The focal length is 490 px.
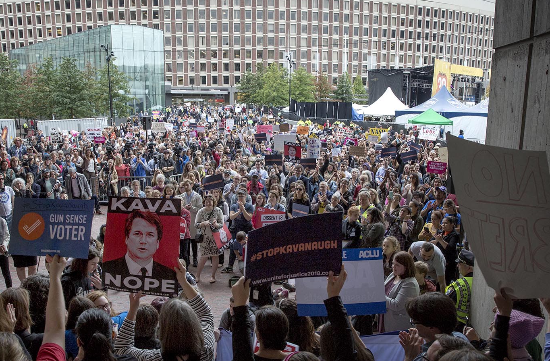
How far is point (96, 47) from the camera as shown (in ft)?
179

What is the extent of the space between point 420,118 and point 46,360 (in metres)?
21.2

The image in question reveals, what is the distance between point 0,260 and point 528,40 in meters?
8.96

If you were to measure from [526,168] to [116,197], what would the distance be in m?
3.12

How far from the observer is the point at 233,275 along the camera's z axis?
9977mm

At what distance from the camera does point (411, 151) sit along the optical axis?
15.3 meters

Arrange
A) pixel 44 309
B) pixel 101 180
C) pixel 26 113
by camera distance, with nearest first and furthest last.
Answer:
pixel 44 309, pixel 101 180, pixel 26 113

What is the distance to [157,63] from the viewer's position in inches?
2333

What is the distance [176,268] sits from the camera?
3.94m

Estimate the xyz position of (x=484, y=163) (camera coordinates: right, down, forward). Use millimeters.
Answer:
(1234, -98, 2928)

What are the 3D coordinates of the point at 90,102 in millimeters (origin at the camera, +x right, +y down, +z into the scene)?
(-16473, -6974, 43185)

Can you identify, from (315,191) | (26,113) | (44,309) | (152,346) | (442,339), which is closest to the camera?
(442,339)

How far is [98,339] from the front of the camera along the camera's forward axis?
9.72 feet

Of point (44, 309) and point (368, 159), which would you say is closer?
point (44, 309)

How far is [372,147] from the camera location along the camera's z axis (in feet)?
75.3

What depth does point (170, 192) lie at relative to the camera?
31.9ft

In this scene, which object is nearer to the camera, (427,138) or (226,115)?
(427,138)

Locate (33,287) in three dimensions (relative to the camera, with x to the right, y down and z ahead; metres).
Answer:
(-2.35, 1.04, 4.62)

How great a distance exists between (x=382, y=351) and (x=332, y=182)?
8684 mm

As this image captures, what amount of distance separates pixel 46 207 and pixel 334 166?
11.4 meters

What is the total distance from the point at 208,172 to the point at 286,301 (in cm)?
1240

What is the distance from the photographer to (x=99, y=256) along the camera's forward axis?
6100 mm

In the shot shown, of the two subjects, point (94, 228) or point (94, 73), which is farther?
point (94, 73)
